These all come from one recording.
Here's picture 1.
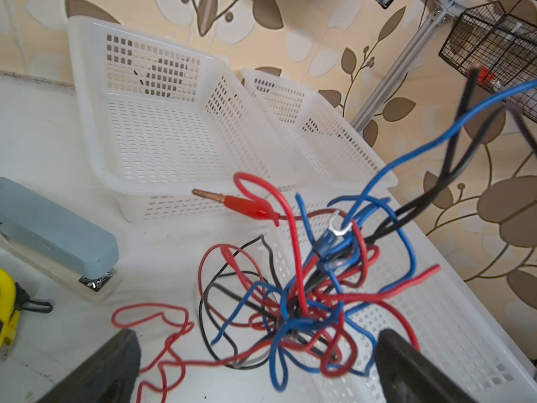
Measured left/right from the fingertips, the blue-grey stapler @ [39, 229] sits 186 millimetres to the left.
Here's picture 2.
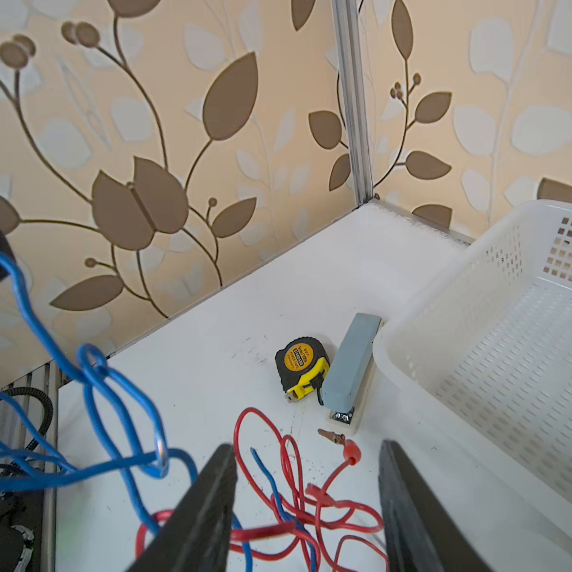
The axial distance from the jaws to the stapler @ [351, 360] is 234 millimetres.
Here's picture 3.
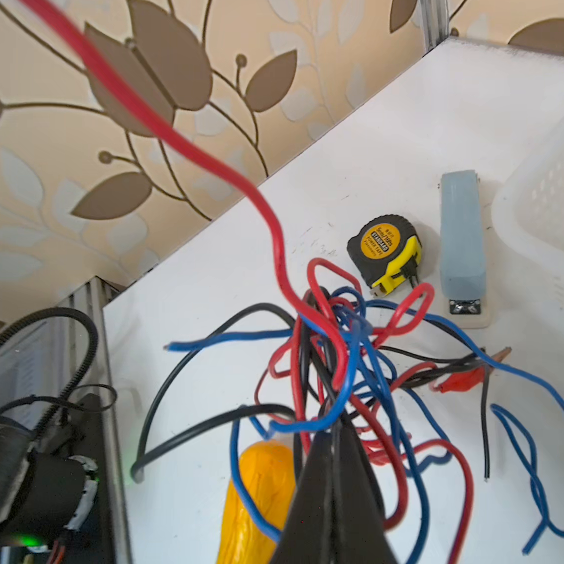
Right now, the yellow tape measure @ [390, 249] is 245 millimetres from the gripper tips.
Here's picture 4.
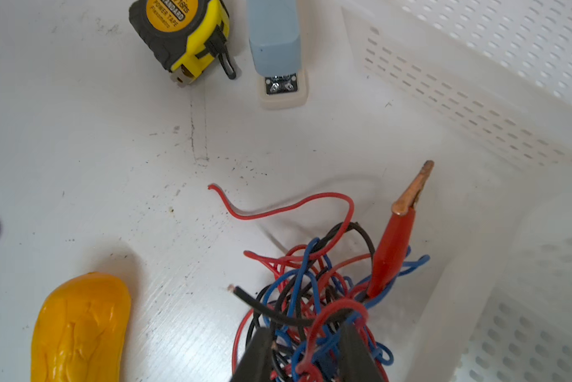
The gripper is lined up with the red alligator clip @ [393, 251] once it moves 42 millimetres to the right and 2 millimetres up.
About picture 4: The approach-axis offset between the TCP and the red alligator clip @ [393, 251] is 41 millimetres.
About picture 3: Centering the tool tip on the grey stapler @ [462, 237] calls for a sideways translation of 110 millimetres to the right.
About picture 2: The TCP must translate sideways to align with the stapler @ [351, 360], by 56 millimetres to the right.
